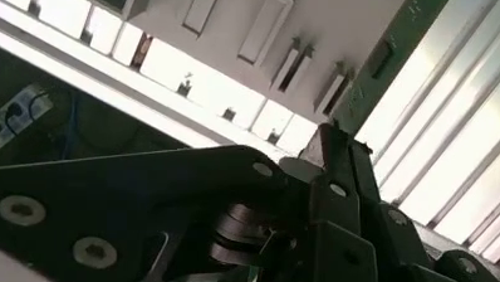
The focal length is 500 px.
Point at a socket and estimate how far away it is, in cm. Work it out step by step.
Position in the image: (33, 96)
Endpoints: (3, 106), (22, 130)
Size in the image = sqrt((22 - 3)^2 + (130 - 106)^2) = 31 px
Real size: about 7.6 cm
Distance from the camera = focal length * real size / size in the image = 500 * 7.6 / 31 = 122.6 cm
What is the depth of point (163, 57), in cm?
37.4
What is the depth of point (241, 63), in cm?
35.5
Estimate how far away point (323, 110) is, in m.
0.36
